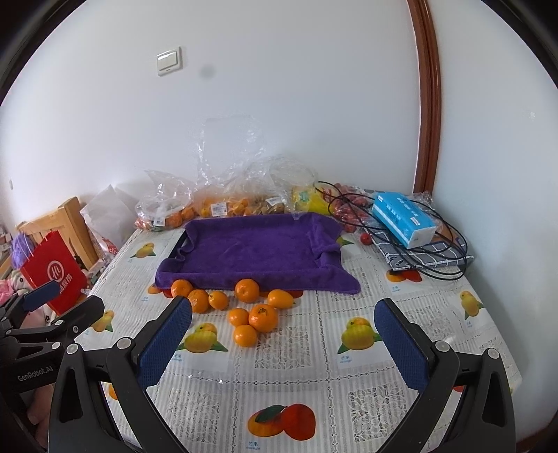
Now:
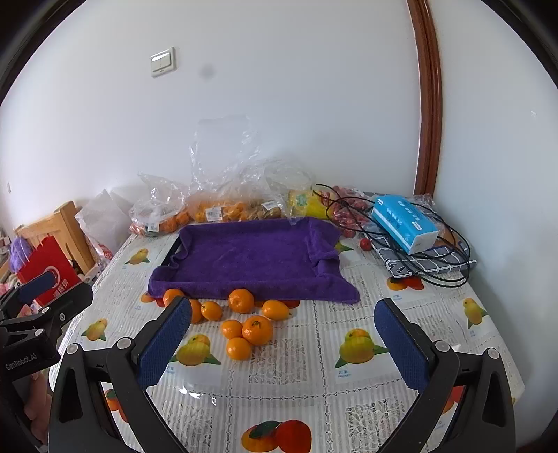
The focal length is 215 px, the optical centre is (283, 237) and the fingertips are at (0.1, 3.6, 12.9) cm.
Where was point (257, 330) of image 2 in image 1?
[263, 316]
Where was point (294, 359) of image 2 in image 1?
[298, 345]
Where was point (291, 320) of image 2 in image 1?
[295, 309]
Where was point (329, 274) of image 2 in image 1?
[331, 265]
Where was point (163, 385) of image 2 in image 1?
[170, 372]
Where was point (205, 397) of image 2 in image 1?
[212, 383]
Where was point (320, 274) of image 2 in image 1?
[322, 266]
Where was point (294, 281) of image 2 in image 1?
[298, 272]
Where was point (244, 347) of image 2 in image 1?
[251, 334]
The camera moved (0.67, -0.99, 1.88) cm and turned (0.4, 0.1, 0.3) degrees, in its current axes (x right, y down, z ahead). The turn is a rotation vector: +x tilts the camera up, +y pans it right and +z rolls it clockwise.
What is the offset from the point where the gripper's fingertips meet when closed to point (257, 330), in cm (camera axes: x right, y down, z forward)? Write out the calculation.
Match in image 1: (263, 316)
Lens distortion: too large to triangulate
Estimated depth ≈ 27.1 cm
Right of the camera ≈ -3.5 cm
Down from the camera ≈ 12.6 cm
Offset = (right, down, depth) − fingertips = (-3.5, 12.6, 27.1) − (0.1, 3.6, 12.9) = (-3.6, 9.0, 14.2) cm
Between the fingers? no
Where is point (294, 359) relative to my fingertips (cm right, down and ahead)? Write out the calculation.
Match in image 1: (298, 345)
Lens distortion: too large to triangulate
Estimated depth ≈ 26.2 cm
Right of the camera ≈ 1.6 cm
Down from the camera ≈ 16.8 cm
Offset = (right, down, depth) − fingertips = (1.6, 16.8, 26.2) − (0.1, 3.6, 12.9) = (1.5, 13.2, 13.3) cm
Between the fingers? no
